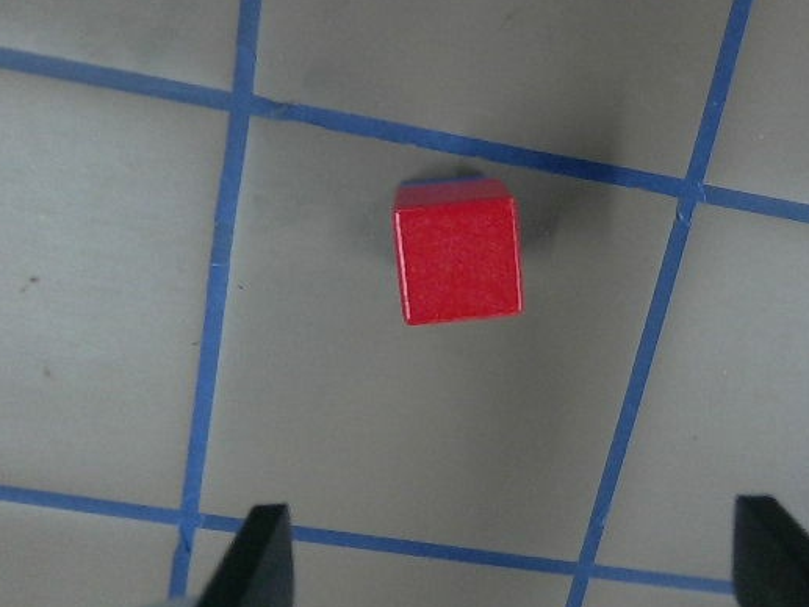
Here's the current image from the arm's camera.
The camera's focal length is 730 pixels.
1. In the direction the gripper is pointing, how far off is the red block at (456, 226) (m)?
I'd say 0.166 m.
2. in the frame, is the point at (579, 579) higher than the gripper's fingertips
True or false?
False.
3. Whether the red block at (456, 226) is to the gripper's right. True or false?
False
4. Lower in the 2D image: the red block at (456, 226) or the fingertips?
The fingertips are lower in the 2D image.
